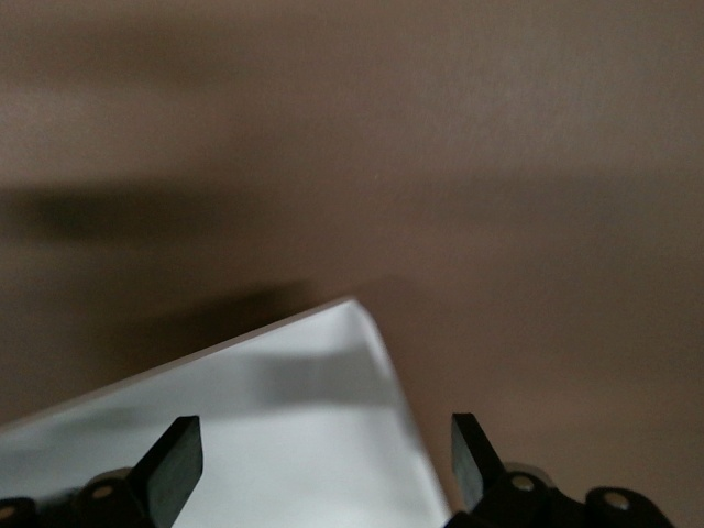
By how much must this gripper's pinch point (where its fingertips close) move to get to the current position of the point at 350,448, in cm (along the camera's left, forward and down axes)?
(-0.8, 9.3, 5.1)

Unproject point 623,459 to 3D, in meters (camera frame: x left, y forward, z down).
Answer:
(-0.210, 0.330, 0.152)

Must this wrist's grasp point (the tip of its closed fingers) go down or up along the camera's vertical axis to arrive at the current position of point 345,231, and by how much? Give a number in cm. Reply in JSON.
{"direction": "up", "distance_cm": 8.1}

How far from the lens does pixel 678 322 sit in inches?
11.94

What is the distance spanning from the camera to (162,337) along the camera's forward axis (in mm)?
263

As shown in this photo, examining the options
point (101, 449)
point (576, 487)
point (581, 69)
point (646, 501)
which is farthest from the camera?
point (576, 487)

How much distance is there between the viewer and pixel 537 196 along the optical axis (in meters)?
0.269

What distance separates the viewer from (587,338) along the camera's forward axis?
0.980 ft

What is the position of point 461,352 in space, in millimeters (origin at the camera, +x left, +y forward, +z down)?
(-73, 292, 60)

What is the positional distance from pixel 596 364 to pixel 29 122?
388 mm

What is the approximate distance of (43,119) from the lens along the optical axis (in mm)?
227

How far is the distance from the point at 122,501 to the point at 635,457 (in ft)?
1.217

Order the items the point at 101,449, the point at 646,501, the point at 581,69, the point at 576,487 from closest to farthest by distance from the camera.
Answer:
the point at 646,501, the point at 101,449, the point at 581,69, the point at 576,487

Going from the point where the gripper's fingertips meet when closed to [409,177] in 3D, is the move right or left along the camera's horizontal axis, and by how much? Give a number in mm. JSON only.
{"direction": "right", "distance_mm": 44}

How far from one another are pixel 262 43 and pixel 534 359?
266 millimetres

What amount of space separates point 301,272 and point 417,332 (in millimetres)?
87

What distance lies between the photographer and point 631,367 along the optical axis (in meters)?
0.309

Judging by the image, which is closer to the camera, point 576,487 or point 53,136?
point 53,136

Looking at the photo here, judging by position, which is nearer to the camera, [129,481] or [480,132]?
[129,481]

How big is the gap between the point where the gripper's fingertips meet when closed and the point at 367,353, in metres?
0.082

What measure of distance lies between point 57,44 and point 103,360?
179 millimetres

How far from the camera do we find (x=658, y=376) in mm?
313

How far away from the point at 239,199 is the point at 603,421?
30.8 centimetres

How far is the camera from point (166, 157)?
239mm

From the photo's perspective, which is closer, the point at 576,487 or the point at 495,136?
the point at 495,136

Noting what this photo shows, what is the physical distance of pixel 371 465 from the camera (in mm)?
264

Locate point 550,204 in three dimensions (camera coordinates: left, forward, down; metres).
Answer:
(-0.125, 0.271, -0.040)
